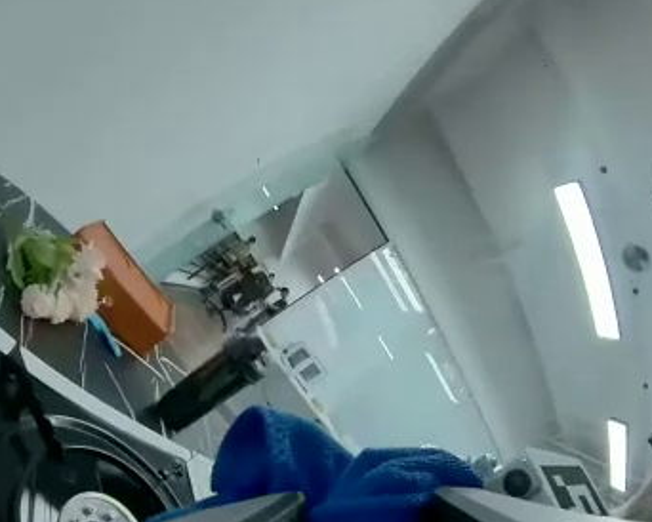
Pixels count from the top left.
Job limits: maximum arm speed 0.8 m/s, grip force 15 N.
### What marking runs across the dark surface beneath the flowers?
White, marble-like veins

### Depth estimate for the dark cylinder @ <208, 389>, please.
0.43 m

### Range to the orange box @ <121, 286>?
0.47 m

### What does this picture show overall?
A tilted indoor view shows a blue cloth at the gripper, with pale flowers, an orange-brown box and a dark cylinder on a dark surface, and glass panels and ceiling lights beyond.

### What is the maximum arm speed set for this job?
0.8 m/s

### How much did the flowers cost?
The photo can't show what the flowers cost, so I can't tell.

